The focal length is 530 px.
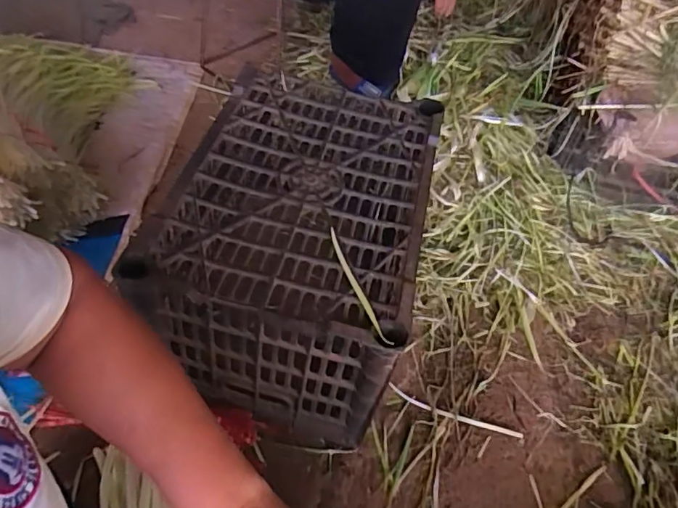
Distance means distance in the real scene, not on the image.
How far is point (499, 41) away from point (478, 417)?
77.2cm

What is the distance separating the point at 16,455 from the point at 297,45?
1.247m

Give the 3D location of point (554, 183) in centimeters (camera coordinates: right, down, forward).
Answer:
(43.5, -14.2, 106.7)

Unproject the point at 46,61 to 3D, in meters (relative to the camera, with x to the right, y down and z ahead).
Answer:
(-0.570, -0.376, 1.029)

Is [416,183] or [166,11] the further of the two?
[166,11]

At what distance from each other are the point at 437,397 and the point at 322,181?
38.9 cm

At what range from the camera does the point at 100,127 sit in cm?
111.2

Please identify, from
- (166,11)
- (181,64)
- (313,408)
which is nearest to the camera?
(313,408)

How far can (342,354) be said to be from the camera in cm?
62.5

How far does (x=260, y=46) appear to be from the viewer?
4.342ft

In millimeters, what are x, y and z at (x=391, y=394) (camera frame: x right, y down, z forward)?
(84, 223, 838)

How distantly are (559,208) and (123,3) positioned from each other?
4.084 ft

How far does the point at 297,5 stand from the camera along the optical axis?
57.16 inches

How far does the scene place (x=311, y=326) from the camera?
0.582m

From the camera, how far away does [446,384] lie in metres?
0.857

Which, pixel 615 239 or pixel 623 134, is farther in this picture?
pixel 615 239

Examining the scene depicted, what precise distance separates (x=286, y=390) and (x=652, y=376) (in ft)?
2.059

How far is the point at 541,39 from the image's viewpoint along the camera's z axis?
1.127 metres

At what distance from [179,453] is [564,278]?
0.840 meters

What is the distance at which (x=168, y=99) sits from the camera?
1201mm

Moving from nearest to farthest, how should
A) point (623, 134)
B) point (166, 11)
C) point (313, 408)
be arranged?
point (313, 408), point (623, 134), point (166, 11)

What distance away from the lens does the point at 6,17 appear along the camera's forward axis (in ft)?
4.462

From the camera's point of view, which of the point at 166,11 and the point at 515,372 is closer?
the point at 515,372
